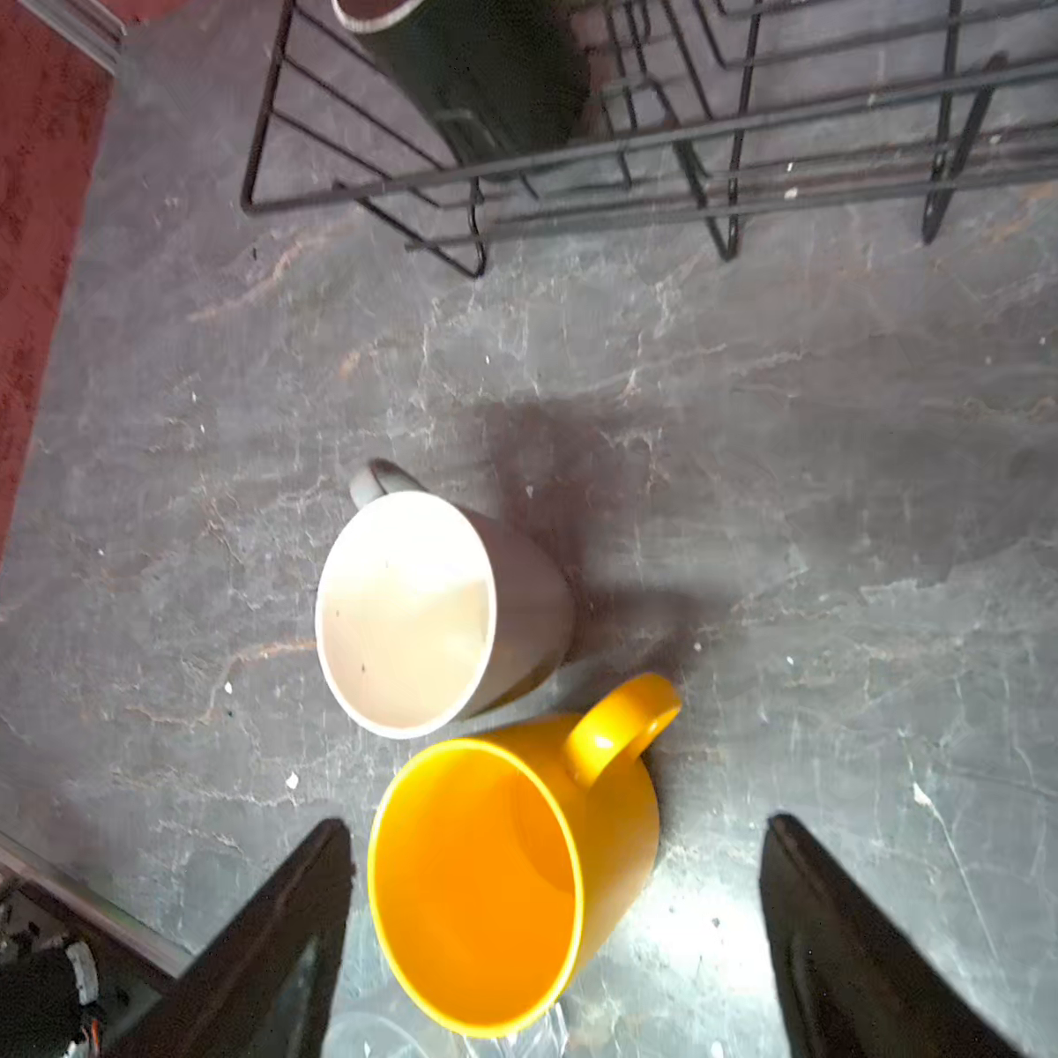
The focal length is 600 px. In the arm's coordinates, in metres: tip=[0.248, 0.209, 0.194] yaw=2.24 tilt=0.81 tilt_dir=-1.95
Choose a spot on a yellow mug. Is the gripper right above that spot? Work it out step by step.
Yellow mug: at (514, 839)
Where the gripper would land: (742, 725)
Error right in the image ~ -0.100 m
Error up in the image ~ -0.049 m
Image right, in the arm's axes = (cos(yaw), sin(yaw)) = (cos(2.24), sin(2.24)) = (-0.620, 0.784)
Image up, in the arm's axes = (-sin(yaw), cos(yaw)) = (-0.784, -0.620)
Move = error right * image right + error up * image up = -0.100 * (-0.620, 0.784) + (-0.049) * (-0.784, -0.620) = (0.100, -0.048) m
New position = tip + move = (0.248, 0.209) + (0.100, -0.048) = (0.348, 0.161) m
Distance to move = sqrt(0.100**2 + (-0.048)**2) = 0.111 m
Lined up (within 0.02 m)? 0.111 >= 0.02, so no
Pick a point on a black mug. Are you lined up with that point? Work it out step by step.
Black mug: at (484, 60)
Where the gripper would land: (742, 725)
Error right in the image ~ -0.073 m
Error up in the image ~ 0.263 m
Image right, in the arm's axes = (cos(yaw), sin(yaw)) = (cos(2.24), sin(2.24)) = (-0.620, 0.784)
Image up, in the arm's axes = (-sin(yaw), cos(yaw)) = (-0.784, -0.620)
Move = error right * image right + error up * image up = -0.073 * (-0.620, 0.784) + 0.263 * (-0.784, -0.620) = (-0.161, -0.220) m
New position = tip + move = (0.248, 0.209) + (-0.161, -0.220) = (0.087, -0.011) m
Distance to move = sqrt((-0.161)**2 + (-0.220)**2) = 0.273 m
Lined up (within 0.02 m)? 0.273 >= 0.02, so no
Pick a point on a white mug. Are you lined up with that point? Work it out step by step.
White mug: at (443, 600)
Where the gripper would land: (742, 725)
Error right in the image ~ -0.124 m
Error up in the image ~ 0.051 m
Image right, in the arm's axes = (cos(yaw), sin(yaw)) = (cos(2.24), sin(2.24)) = (-0.620, 0.784)
Image up, in the arm's axes = (-sin(yaw), cos(yaw)) = (-0.784, -0.620)
Move = error right * image right + error up * image up = -0.124 * (-0.620, 0.784) + 0.051 * (-0.784, -0.620) = (0.037, -0.129) m
New position = tip + move = (0.248, 0.209) + (0.037, -0.129) = (0.285, 0.080) m
Distance to move = sqrt(0.037**2 + (-0.129)**2) = 0.134 m
Lined up (within 0.02 m)? 0.134 >= 0.02, so no
